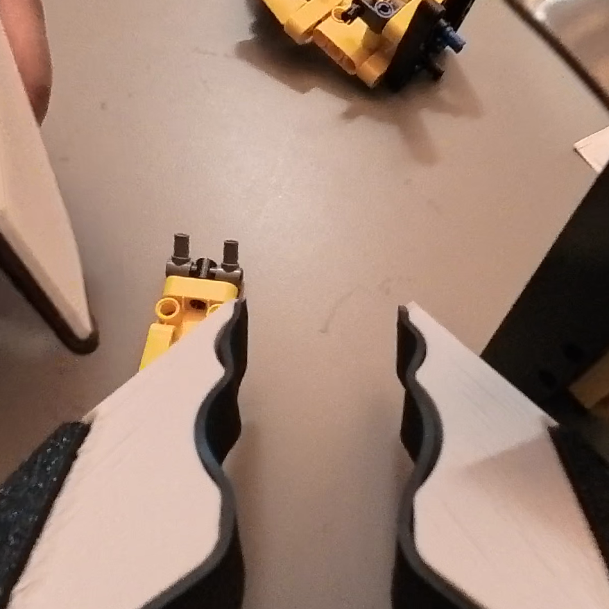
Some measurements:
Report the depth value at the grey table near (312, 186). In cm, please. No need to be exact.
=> 21 cm.
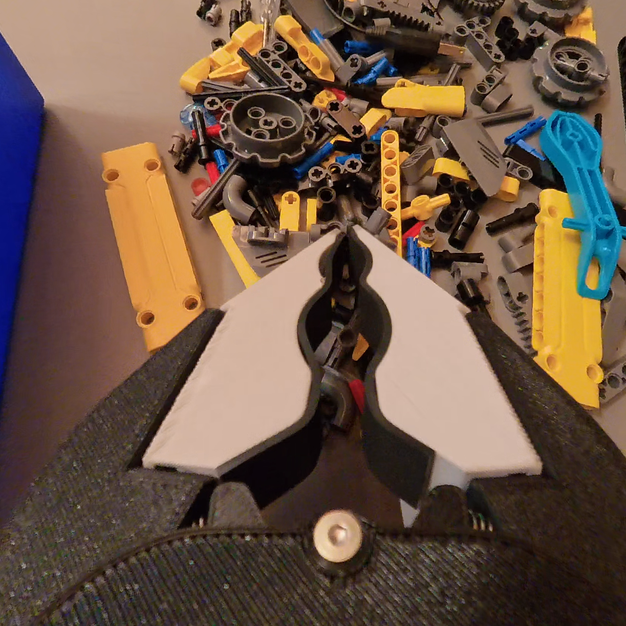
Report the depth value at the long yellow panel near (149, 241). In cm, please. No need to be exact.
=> 17 cm.
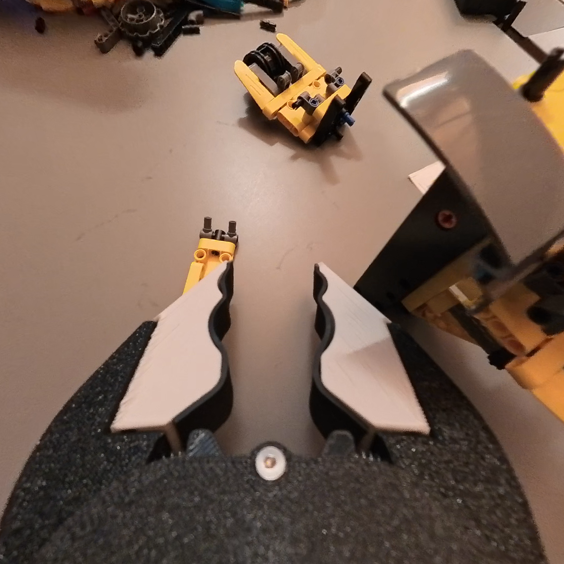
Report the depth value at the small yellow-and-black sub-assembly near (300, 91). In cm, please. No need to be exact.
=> 22 cm.
